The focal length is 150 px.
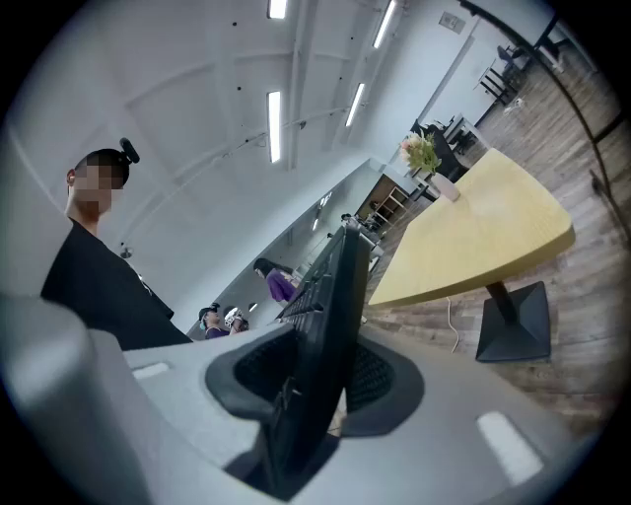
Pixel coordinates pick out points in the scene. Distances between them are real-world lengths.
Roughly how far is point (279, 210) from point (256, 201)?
0.654m

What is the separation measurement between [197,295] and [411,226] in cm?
394.9

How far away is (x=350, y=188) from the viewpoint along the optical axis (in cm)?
552.9

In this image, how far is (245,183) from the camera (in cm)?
331.4

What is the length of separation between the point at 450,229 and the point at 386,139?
5.905 metres

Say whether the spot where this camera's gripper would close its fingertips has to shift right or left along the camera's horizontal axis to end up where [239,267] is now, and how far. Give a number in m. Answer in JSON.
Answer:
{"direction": "left", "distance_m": 1.723}

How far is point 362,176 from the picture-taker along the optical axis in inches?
217.61

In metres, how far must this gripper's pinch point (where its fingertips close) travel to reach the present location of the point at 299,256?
5.141

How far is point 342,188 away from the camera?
217.75 inches

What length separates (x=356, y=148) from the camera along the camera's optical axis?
5052mm

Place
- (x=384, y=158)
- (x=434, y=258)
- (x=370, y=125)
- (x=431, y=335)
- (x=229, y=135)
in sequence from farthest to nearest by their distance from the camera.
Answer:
(x=384, y=158)
(x=370, y=125)
(x=229, y=135)
(x=431, y=335)
(x=434, y=258)

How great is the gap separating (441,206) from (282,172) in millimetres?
4406

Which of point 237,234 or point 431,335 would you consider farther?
point 237,234

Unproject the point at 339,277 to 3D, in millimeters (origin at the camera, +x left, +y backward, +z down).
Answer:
(-13, -80, 14)

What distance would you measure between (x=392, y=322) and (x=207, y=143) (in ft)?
12.875

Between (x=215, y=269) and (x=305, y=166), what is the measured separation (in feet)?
12.716

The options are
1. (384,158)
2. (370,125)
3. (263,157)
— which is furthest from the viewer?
(384,158)

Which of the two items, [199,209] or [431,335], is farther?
[199,209]

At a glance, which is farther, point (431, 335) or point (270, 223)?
point (270, 223)

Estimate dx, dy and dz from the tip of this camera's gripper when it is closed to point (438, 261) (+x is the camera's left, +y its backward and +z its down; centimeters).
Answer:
(-36.1, -25.5, -2.5)

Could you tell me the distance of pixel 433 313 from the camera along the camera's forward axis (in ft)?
3.449

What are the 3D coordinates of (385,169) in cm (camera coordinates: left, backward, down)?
(-282.9, -525.3, -336.0)

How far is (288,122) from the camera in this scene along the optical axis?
8.968 feet

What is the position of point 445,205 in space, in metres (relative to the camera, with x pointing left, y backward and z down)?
(-0.570, -0.521, -0.206)

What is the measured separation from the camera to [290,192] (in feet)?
12.972

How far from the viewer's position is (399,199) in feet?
17.931

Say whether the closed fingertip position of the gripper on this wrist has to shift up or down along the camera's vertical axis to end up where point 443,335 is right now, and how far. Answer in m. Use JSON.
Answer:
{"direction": "down", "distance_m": 0.556}
